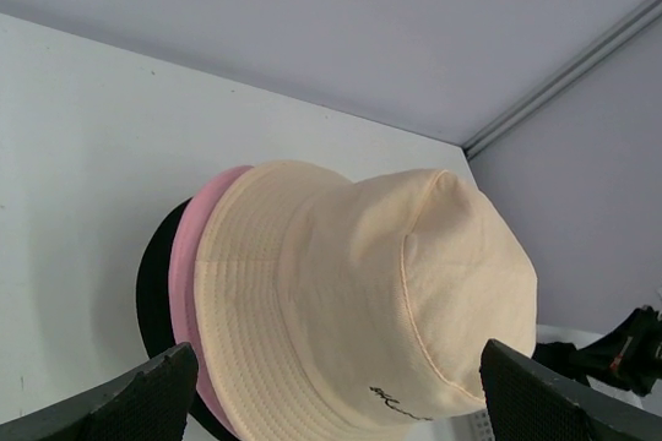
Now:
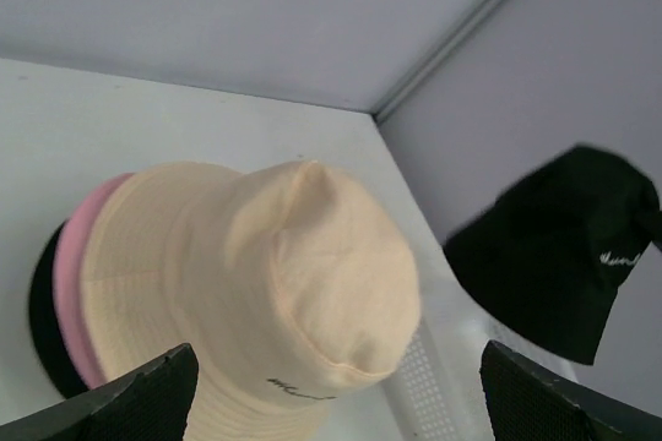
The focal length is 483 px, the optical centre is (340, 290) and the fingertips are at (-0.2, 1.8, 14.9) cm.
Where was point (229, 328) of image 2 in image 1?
[342, 328]
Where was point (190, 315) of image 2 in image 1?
[300, 309]
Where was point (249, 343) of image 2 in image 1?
[360, 346]
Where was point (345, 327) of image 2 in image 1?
[466, 344]
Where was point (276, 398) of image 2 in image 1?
[371, 411]
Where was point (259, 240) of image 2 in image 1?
[387, 241]
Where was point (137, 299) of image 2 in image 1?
[248, 286]
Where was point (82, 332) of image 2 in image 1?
[189, 311]
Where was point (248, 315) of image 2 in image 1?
[366, 316]
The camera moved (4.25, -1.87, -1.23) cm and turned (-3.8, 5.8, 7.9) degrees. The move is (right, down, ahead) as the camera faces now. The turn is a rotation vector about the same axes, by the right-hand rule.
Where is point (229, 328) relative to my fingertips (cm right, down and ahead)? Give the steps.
Match in image 1: (342, 328)
Lens distortion: small
Corrected for the turn = (342, 328) rotated by (3.8, -5.8, -7.9) degrees = (296, 299)
Shift in x = 296 - 229 = 67 px
Pixels from centre = 296 - 340 = -44 px
Depth = (focal length * move right - pixels from centre * move ahead) / shift = (483 * 4.25 - (-44) * (-1.23)) / 67 = (2052.75 - 54.12) / 67 = 1998.63 / 67 = 29.8 cm
Right of the camera = (x - centre x) * depth / focal length = (229 - 340) * 29.8 / 483 = -6.8 cm
Down from the camera = (y - centre y) * depth / focal length = (328 - 290) * 29.8 / 483 = 2.3 cm
From the fingertips = (right, down, depth) - fingertips = (-6.8, 2.3, 29.8) - (-0.2, 1.8, 14.9) = (-6.6, 0.5, 14.9) cm
Between the fingers? no
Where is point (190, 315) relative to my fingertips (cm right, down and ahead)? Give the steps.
Match in image 1: (300, 309)
Lens distortion: small
Corrected for the turn = (300, 309) rotated by (3.8, -5.8, -7.9) degrees = (251, 286)
Shift in x = 251 - 190 = 61 px
Pixels from centre = 251 - 340 = -89 px
Depth = (focal length * move right - pixels from centre * move ahead) / shift = (483 * 4.25 - (-89) * (-1.23)) / 61 = (2052.75 - 109.47) / 61 = 1943.28 / 61 = 31.9 cm
Right of the camera = (x - centre x) * depth / focal length = (190 - 340) * 31.9 / 483 = -9.9 cm
Down from the camera = (y - centre y) * depth / focal length = (315 - 290) * 31.9 / 483 = 1.7 cm
From the fingertips = (right, down, depth) - fingertips = (-9.9, 1.7, 31.9) - (-0.2, 1.8, 14.9) = (-9.7, -0.1, 17.0) cm
Between the fingers? no
